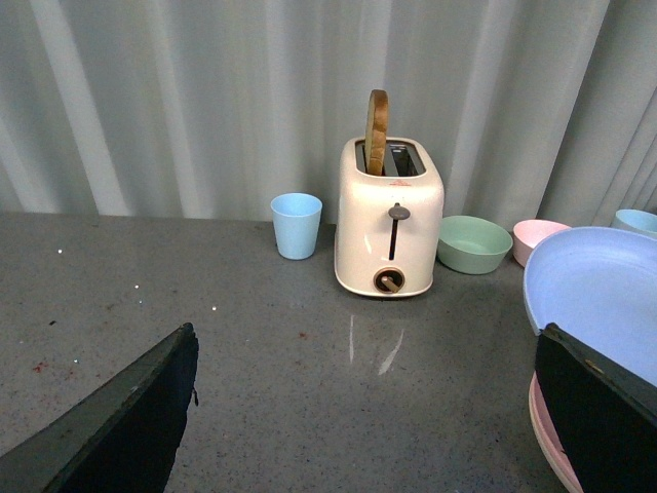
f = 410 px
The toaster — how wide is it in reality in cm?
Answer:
approximately 13.0 cm
